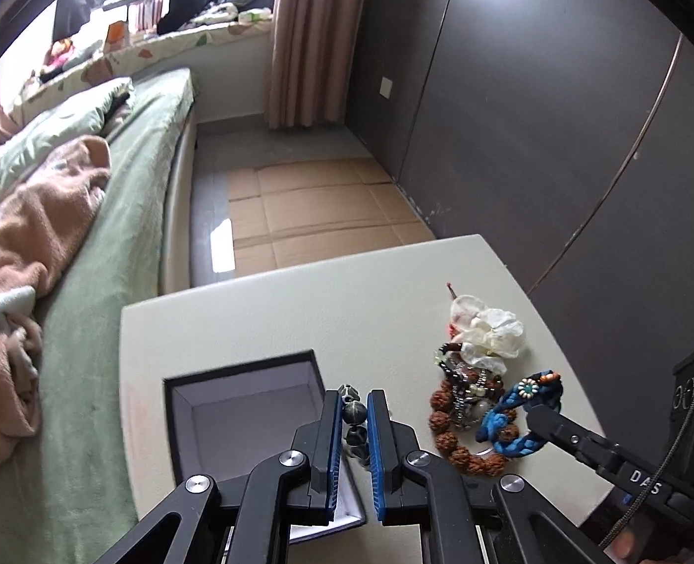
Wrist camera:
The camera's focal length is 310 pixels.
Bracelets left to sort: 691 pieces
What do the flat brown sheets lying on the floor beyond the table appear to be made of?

They appear to be made of cardboard.

Roughly how far is the point at <110, 421> from the tabletop at pixel <276, 322> in the actual scene? (Unit: cm)

approximately 18.3 cm

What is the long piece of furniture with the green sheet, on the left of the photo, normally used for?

It is a bed, normally used for sleeping or resting.

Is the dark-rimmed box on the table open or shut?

The box is open.

Not the pixel distance, the real one: how far is the point at <113, 206> from the open black box at pixel <246, 422>? (Unit: cm)

approximately 39.8 cm

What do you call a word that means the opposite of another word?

A word with the opposite meaning is called an antonym.

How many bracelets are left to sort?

There are 691 bracelets left to sort.

